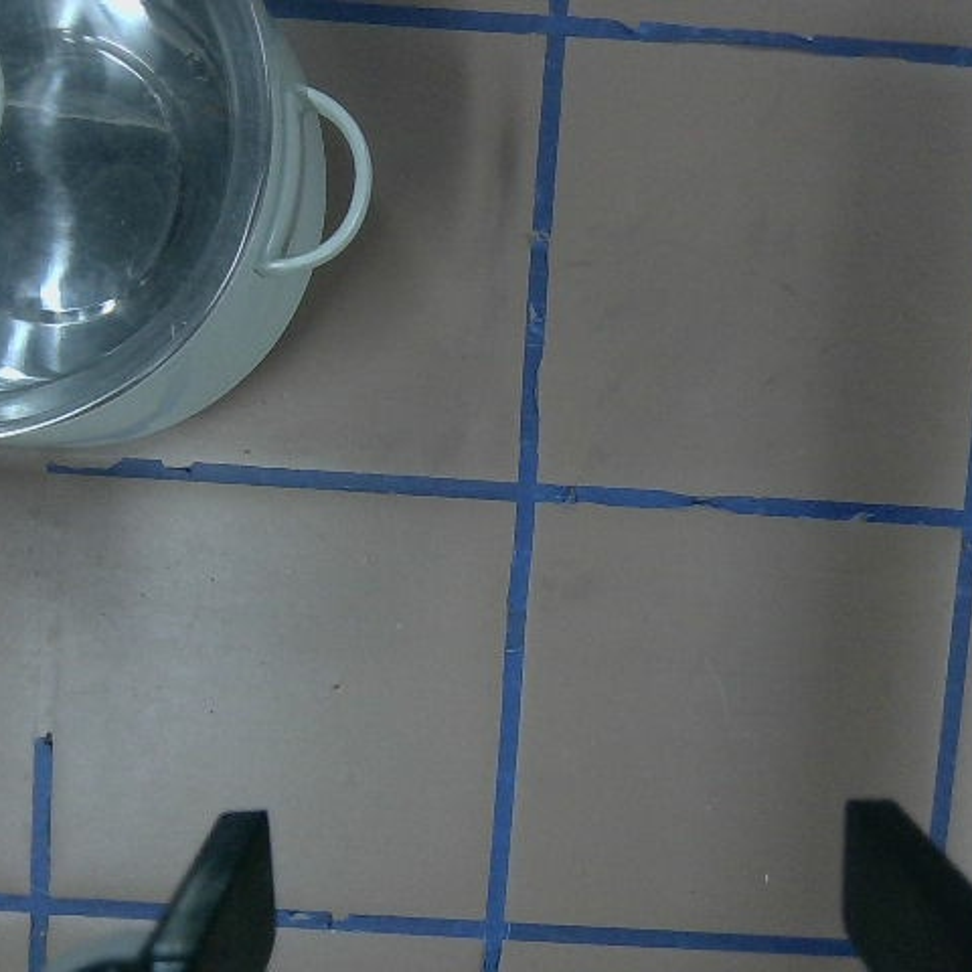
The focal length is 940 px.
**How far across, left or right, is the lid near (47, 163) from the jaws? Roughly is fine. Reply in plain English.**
Just about 19cm left.

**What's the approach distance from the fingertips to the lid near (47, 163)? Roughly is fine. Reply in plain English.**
About 24cm along the axis.

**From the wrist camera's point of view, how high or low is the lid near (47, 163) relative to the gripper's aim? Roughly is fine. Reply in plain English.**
Just 16cm up.

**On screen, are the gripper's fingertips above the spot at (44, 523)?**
No.

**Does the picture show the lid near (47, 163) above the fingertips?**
Yes.

